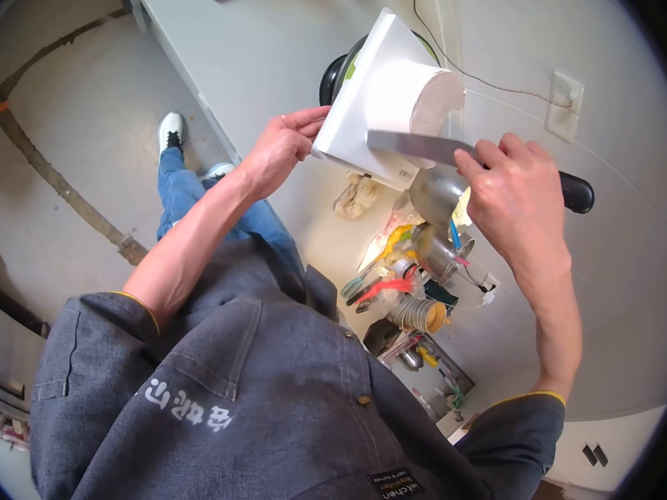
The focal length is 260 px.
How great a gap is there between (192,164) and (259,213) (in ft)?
2.071

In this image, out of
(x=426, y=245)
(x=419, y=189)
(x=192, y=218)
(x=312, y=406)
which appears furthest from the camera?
(x=426, y=245)

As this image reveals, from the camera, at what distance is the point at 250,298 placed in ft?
0.895

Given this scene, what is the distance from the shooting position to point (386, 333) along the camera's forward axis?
4.381ft

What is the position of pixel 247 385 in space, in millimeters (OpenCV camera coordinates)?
(-71, 117, 190)

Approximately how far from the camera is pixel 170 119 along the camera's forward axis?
82.1 cm

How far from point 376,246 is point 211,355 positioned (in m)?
0.729

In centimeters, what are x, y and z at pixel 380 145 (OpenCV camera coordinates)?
(8.0, -17.2, 39.6)

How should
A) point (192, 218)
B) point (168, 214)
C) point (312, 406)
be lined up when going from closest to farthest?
point (312, 406), point (192, 218), point (168, 214)

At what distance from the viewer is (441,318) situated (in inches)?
49.80

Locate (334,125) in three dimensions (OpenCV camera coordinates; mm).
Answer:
(3, -175, 332)

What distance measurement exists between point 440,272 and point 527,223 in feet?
2.602

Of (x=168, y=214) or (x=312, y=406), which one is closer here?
(x=312, y=406)

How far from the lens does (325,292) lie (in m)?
0.503

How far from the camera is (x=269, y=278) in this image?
38.6 cm

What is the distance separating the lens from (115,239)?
3.227 ft

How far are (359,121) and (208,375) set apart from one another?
1.197ft

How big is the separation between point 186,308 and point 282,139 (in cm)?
25.0

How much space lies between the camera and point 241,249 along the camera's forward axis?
40.1cm

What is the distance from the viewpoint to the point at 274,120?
0.961 feet

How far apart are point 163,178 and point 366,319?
3.729ft

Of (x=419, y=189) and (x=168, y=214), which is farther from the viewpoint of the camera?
(x=419, y=189)
